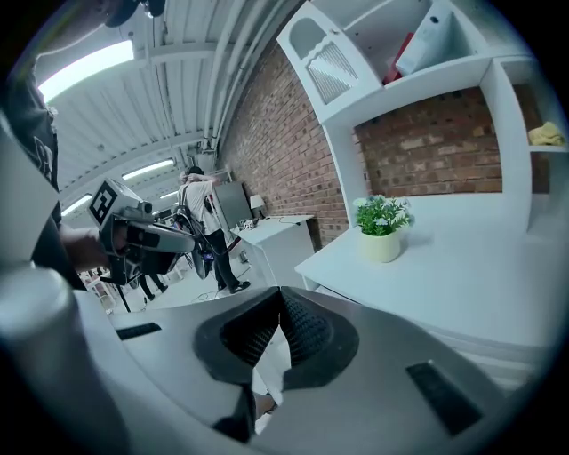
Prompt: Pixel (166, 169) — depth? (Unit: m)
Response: Its depth is about 3.193 metres.

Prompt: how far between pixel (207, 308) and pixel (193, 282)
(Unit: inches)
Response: It's about 113.4 inches.

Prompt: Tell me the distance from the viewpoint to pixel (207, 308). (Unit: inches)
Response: Looks like 2.5 inches.

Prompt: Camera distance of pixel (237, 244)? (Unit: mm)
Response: Around 1742 millimetres.

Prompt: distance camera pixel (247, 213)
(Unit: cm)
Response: Around 248.5 centimetres.

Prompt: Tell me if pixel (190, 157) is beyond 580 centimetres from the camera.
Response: no

